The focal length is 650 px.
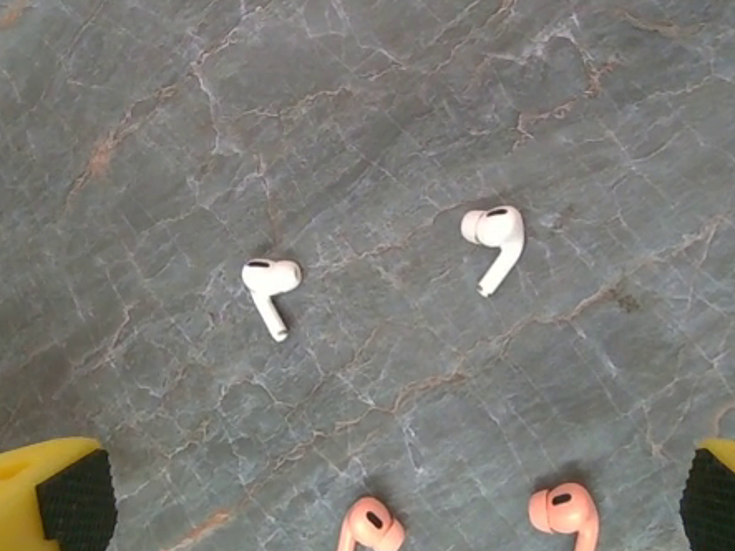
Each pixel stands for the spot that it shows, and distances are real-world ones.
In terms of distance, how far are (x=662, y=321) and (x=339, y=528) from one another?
14.2cm

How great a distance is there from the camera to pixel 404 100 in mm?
254

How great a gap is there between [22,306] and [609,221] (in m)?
0.27

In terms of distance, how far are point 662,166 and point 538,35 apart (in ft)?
0.22

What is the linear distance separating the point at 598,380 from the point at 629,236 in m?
0.05

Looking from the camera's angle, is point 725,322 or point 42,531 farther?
point 725,322

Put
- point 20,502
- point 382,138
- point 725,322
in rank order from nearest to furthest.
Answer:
point 20,502 → point 725,322 → point 382,138

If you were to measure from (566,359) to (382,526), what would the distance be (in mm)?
89

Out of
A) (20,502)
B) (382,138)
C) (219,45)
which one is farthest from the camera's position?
(219,45)

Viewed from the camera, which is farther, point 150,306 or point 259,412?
point 150,306

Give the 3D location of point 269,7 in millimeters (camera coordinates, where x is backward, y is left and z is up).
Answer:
(-276, 43, 117)

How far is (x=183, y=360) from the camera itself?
0.923 ft

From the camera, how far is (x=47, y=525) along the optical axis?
8.1 centimetres

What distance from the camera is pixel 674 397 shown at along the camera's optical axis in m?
0.22

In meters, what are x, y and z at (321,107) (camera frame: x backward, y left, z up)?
(-0.266, 0.019, 0.070)

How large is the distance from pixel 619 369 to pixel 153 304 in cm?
19.2

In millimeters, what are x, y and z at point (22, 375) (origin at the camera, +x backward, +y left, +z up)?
(-310, 160, -46)

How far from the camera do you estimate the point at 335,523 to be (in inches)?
10.06

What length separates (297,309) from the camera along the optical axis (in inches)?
10.43

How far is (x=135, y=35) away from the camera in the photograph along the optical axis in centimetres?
30.0

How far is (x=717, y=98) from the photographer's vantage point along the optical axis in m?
0.22

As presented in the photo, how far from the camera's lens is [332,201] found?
26.2 centimetres

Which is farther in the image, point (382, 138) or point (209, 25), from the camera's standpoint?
point (209, 25)
